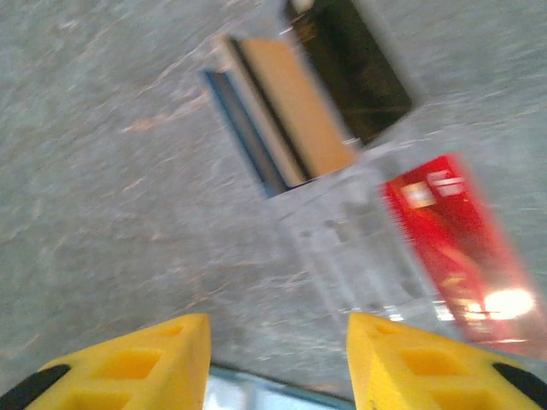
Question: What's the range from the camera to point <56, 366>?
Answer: 64 mm

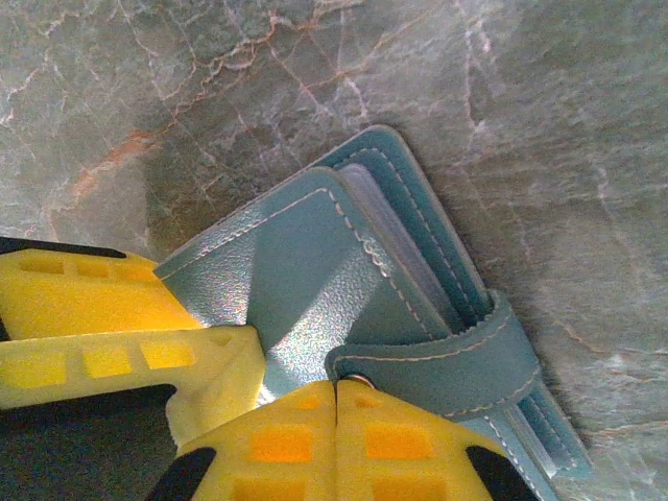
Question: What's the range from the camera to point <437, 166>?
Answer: 80 mm

